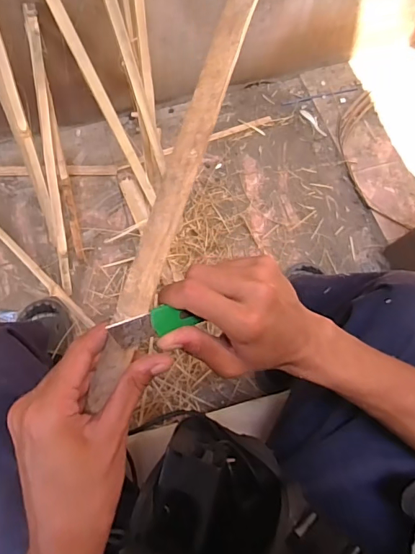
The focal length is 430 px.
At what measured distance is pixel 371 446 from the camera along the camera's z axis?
533mm

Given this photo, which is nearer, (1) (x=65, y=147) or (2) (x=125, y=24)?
(2) (x=125, y=24)

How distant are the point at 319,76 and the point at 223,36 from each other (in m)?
1.064

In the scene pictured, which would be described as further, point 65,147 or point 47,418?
point 65,147

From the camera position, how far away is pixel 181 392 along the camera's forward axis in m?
0.971

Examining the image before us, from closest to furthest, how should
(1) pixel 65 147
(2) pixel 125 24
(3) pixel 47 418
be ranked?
(3) pixel 47 418
(2) pixel 125 24
(1) pixel 65 147

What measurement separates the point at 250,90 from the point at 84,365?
42.24 inches

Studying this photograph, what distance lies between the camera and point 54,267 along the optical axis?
101.7cm

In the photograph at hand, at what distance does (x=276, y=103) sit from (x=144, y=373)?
105.0 cm

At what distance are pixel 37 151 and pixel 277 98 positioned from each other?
2.318ft

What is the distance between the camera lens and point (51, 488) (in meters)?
0.297

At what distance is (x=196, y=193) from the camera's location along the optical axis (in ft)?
3.516

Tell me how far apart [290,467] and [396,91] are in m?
1.119

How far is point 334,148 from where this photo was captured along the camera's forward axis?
1.134 metres

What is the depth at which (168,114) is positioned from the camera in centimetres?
114.7

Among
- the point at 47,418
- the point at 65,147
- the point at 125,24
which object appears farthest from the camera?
the point at 65,147

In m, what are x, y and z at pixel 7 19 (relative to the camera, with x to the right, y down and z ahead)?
(-0.386, -0.493, 0.703)

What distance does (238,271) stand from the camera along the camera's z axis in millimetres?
347

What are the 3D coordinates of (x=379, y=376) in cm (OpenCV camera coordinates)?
(14.9, 7.8, 41.8)

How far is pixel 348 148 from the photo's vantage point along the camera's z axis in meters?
1.131

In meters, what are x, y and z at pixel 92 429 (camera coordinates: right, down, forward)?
(-0.080, 0.096, 0.317)

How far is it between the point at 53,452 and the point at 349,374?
246 millimetres
